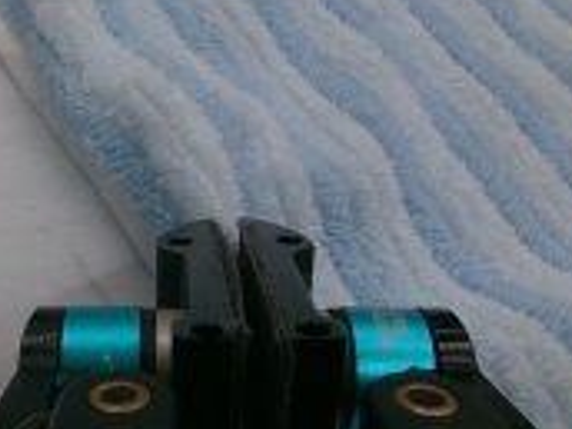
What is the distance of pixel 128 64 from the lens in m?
0.14

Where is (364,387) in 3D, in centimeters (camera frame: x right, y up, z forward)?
(0.8, -1.9, 8.2)

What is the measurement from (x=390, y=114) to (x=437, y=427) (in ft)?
0.33

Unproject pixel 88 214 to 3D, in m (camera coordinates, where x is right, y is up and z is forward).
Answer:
(-0.034, 0.000, 0.122)

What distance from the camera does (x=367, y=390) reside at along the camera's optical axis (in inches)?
2.98

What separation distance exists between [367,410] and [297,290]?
0.71 inches

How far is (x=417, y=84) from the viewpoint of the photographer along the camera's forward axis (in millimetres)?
169

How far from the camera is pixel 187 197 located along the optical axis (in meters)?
0.12

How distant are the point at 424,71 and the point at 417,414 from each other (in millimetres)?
114

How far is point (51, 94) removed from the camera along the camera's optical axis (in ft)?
0.44

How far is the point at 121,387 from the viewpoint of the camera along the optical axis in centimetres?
7.1

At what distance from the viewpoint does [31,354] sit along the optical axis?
0.257 ft

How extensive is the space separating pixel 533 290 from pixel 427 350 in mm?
66

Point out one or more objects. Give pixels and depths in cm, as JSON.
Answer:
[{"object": "towel", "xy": [530, 101], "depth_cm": 17.7}]

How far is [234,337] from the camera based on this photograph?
0.08 meters

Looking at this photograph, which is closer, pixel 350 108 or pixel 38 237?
pixel 38 237

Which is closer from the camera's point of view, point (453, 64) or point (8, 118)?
point (8, 118)

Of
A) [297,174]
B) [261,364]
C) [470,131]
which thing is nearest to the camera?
[261,364]
